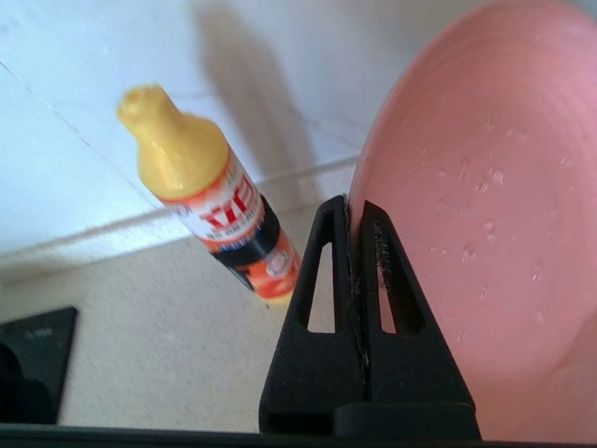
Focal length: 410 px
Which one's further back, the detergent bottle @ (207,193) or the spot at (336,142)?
The spot at (336,142) is further away.
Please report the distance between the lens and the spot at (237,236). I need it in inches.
10.7 inches from the camera.
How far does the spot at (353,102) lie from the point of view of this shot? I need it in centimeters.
35.5 centimeters from the camera.
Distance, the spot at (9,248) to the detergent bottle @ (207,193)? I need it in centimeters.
Best guess: 35.9 centimeters.
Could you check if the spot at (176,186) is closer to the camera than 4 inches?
no
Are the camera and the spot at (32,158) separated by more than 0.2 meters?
yes
